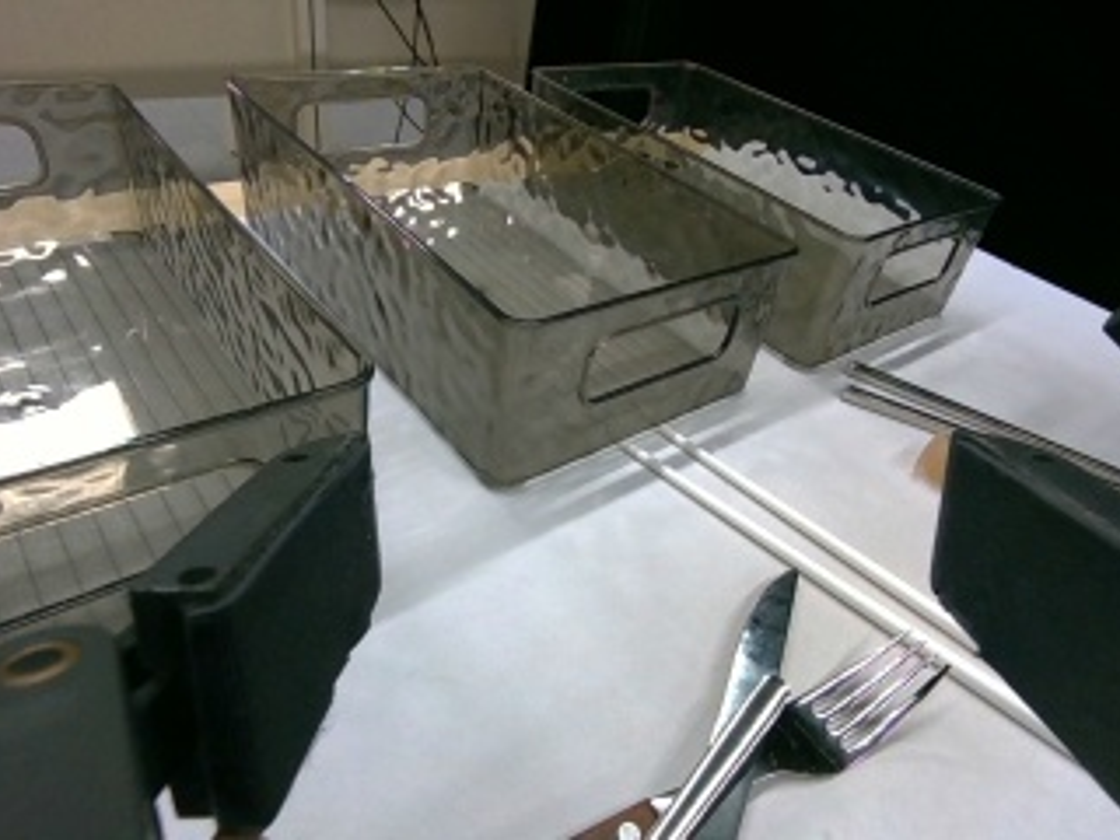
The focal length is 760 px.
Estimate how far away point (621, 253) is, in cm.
41.8
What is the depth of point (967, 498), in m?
0.090
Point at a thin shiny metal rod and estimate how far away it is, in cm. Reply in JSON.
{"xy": [880, 393], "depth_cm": 39.1}
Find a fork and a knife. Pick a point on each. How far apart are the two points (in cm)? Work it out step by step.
Fork: at (806, 736), depth ≈ 22.8 cm
Knife: at (764, 631), depth ≈ 25.0 cm
Difference across the image ≈ 2.7 cm
Depth difference = 25.0 − 22.8 = 2.2 cm
Distance = √(difference across the image² + depth difference²) = √(2.7² + 2.2²) = 3.5 cm
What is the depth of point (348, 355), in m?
0.222
